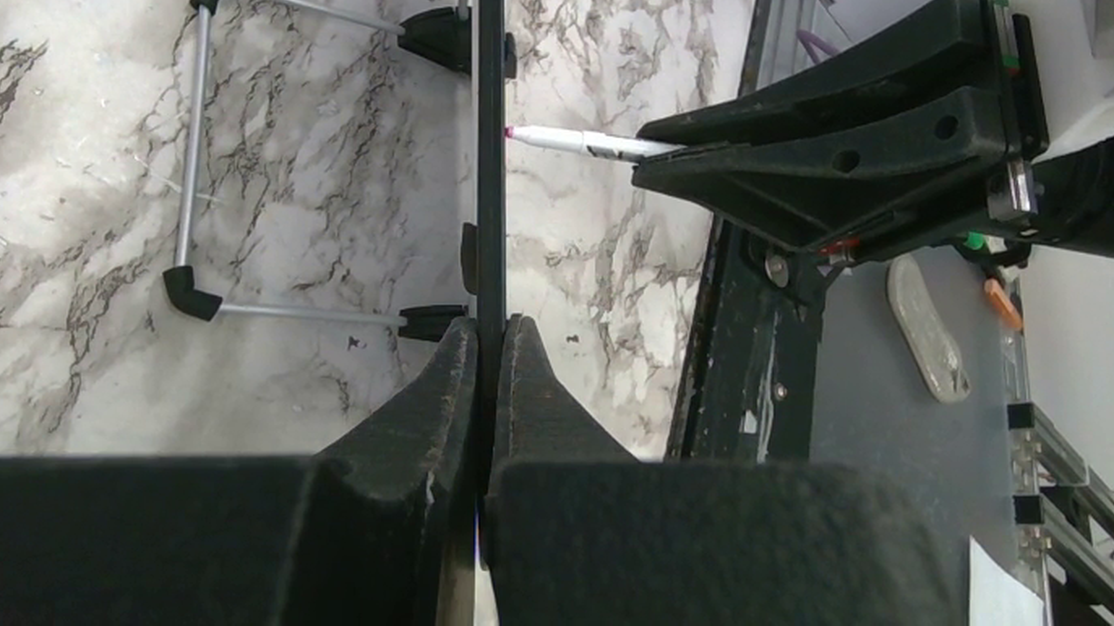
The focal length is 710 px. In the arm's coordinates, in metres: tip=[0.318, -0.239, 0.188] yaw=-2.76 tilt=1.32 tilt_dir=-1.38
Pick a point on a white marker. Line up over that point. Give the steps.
White marker: at (620, 148)
Where the gripper would land: (240, 427)
Offset right in the image ≈ 0.095 m
Offset up in the image ≈ 0.103 m
Image right, in the arm's axes = (cos(yaw), sin(yaw)) = (cos(-2.76), sin(-2.76)) = (-0.928, -0.372)
Image up, in the arm's axes = (-sin(yaw), cos(yaw)) = (0.372, -0.928)
Move = offset right · image right + offset up · image up = 0.095 · (-0.928, -0.372) + 0.103 · (0.372, -0.928) = (-0.050, -0.131) m
New position = tip + move = (0.318, -0.239) + (-0.050, -0.131) = (0.268, -0.370) m
Length of the move = √((-0.050)² + (-0.131)²) = 0.140 m
Already lined up (within 0.02 m)? 0.140 ≥ 0.02, so no
